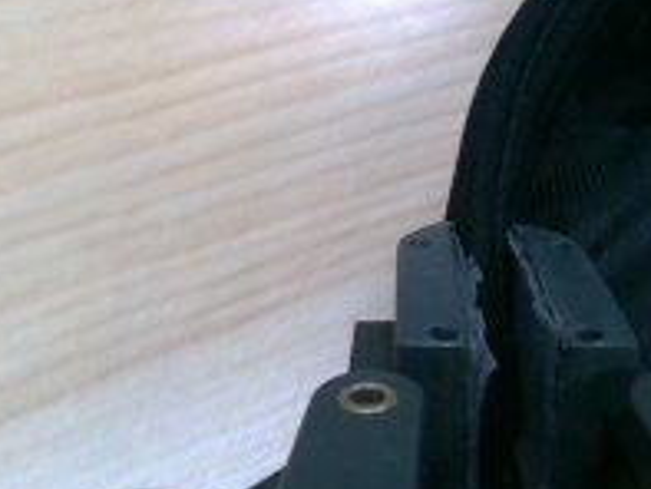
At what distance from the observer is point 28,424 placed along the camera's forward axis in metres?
0.145

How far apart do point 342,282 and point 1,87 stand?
0.326 ft

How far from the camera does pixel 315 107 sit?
19.3 centimetres

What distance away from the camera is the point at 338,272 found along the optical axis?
167 millimetres

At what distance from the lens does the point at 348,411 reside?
0.069m

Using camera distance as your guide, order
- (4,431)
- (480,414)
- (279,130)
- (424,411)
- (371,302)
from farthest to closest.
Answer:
1. (279,130)
2. (371,302)
3. (4,431)
4. (480,414)
5. (424,411)

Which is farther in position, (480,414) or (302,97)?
(302,97)

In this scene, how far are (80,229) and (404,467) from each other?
12.5cm

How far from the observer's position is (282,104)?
0.193 m

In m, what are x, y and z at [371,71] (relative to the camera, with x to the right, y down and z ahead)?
(0.013, -0.049, 0.202)

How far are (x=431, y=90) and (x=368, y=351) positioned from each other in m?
0.127

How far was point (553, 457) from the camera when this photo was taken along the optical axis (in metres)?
0.078

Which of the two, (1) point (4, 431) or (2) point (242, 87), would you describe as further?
(2) point (242, 87)

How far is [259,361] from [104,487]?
37mm

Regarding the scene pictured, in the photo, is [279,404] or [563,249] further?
[279,404]

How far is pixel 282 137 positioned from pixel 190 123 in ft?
0.077

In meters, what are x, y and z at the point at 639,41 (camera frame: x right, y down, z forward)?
(0.085, -0.055, 0.186)

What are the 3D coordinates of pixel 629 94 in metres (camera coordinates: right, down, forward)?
(0.081, -0.040, 0.183)

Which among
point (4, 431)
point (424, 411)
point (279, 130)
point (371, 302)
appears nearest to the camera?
point (424, 411)

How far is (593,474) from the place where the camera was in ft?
0.251

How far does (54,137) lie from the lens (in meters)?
0.182

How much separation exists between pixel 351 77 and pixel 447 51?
3.2cm

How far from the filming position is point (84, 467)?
5.55 inches
